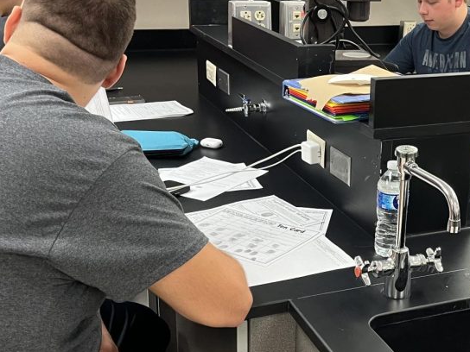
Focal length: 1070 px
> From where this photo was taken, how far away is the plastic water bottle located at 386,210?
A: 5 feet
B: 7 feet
B
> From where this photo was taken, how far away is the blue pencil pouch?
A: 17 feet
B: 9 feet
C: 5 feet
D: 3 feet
B
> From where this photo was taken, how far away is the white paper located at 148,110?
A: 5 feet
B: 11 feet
B
